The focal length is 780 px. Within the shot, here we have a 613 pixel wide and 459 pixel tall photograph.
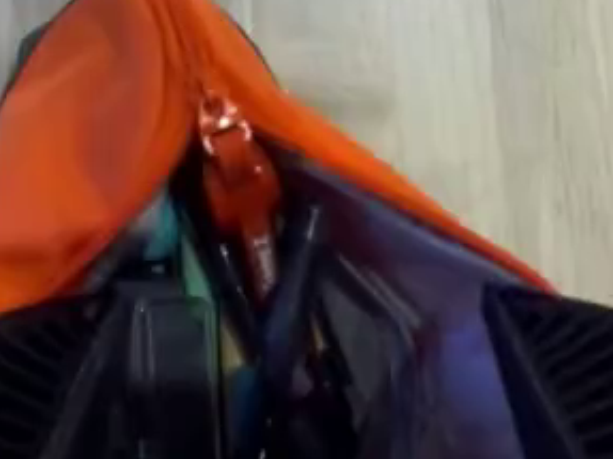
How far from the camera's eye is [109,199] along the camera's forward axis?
0.203 metres

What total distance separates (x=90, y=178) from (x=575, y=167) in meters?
0.202

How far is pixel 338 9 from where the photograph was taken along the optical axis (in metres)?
0.299

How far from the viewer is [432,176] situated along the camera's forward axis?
0.298 m

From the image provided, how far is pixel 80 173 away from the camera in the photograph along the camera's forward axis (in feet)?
0.686

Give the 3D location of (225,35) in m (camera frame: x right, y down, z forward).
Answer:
(-0.022, -0.054, 0.216)

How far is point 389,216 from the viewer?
19.4 centimetres

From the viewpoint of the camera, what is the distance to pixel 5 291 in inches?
8.06

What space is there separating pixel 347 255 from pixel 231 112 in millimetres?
48

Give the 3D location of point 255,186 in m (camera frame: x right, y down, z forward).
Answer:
(-0.013, -0.011, 0.204)

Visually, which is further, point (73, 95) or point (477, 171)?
point (477, 171)

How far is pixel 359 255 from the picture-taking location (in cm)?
19.8

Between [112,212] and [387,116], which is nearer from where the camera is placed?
[112,212]

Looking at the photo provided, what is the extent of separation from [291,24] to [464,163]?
0.085 meters

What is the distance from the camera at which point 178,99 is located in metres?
0.206

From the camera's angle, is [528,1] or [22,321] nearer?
[22,321]

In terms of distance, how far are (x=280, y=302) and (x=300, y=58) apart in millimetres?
125
